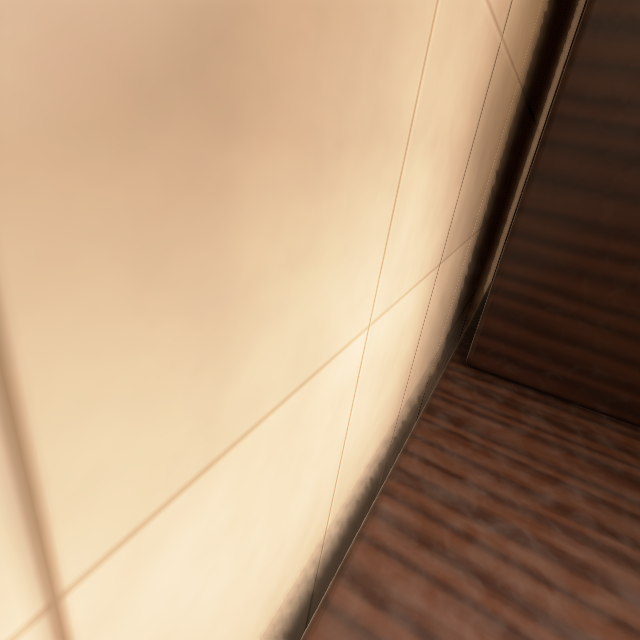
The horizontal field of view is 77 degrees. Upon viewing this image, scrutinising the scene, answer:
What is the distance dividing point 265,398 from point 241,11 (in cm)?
18.4

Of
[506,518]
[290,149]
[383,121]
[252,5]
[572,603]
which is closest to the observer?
[252,5]

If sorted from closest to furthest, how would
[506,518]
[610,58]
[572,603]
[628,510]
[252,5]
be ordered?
[252,5] < [572,603] < [506,518] < [628,510] < [610,58]

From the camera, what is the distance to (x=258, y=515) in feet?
0.957

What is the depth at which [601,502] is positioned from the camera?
0.650 metres

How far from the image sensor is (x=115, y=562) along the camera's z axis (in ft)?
0.548

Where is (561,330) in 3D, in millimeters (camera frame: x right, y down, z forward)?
(516, 22, 864)

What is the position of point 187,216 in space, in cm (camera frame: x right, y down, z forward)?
(-4.6, -3.6, 14.2)

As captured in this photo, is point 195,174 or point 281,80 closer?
point 195,174

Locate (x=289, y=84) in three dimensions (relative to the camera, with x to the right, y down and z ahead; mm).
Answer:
(-13, -98, 168)

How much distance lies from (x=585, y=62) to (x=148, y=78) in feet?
2.877

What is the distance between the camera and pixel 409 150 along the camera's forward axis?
33.2 cm

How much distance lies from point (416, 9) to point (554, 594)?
0.632 meters

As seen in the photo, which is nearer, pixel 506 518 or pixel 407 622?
pixel 407 622

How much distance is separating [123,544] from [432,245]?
477mm

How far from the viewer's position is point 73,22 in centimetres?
9.3

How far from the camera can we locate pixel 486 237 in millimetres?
1222

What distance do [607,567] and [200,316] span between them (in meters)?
0.668

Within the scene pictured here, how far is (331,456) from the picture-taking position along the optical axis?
0.421 meters

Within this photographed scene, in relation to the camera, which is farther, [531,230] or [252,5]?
[531,230]

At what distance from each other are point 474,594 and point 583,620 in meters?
0.127

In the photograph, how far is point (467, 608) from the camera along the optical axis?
47.0 centimetres

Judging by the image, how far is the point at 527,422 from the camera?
822 mm
